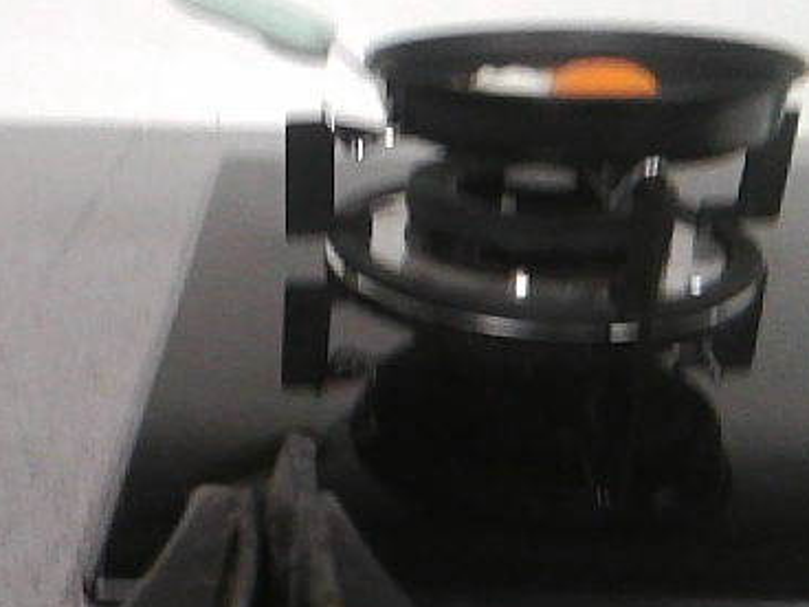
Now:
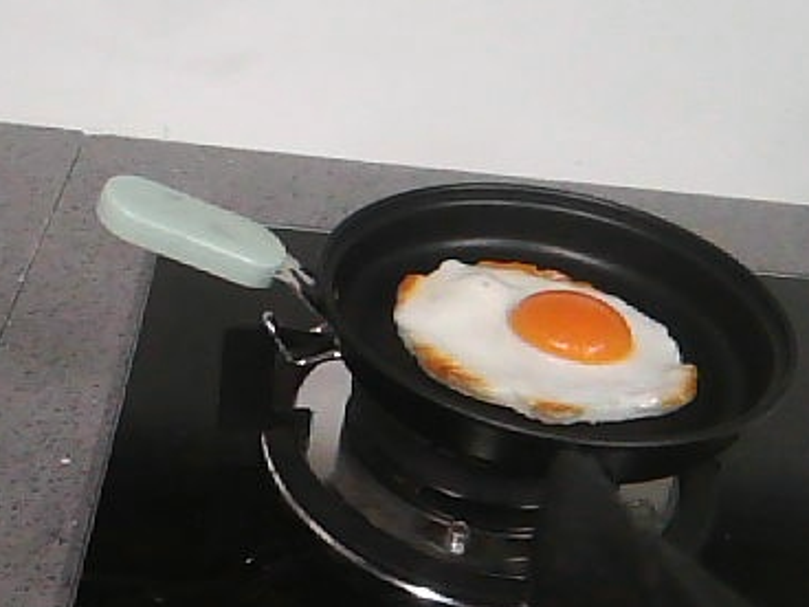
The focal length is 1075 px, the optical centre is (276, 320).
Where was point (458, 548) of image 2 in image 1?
[521, 290]
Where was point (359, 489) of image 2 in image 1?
[423, 270]
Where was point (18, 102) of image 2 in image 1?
[82, 99]
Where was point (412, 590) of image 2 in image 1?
[480, 325]
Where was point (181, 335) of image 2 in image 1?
[244, 216]
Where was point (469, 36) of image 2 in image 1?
out of view
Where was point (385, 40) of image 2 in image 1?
[410, 8]
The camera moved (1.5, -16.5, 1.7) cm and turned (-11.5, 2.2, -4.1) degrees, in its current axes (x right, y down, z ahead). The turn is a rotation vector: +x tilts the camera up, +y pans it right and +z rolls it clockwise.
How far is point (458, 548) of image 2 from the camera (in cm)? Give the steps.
In image 1: (521, 290)
Lens distortion: small
Without the rotation = (521, 290) rotated by (11.5, -2.2, 4.1) degrees = (493, 88)
Disparity in y = 88 - 548 = -460 px
Pixels from centre = 88 - 320 = -232 px
Depth = (focal length * move down - pixels from centre * move ahead) / disparity = (1075 * (-16.5) - (-232) * 1.7) / (-460) = (-17737.5 - (-394.4)) / (-460) = -17343.1 / (-460) = 37.7 cm
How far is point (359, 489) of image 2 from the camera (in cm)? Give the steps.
In image 1: (423, 270)
Lens distortion: small
Without the rotation = (423, 270) rotated by (11.5, -2.2, 4.1) degrees = (396, 59)
Disparity in y = 59 - 489 = -430 px
Pixels from centre = 59 - 320 = -261 px
Depth = (focal length * move down - pixels from centre * move ahead) / disparity = (1075 * (-16.5) - (-261) * 1.7) / (-430) = (-17737.5 - (-443.7)) / (-430) = -17293.8 / (-430) = 40.2 cm
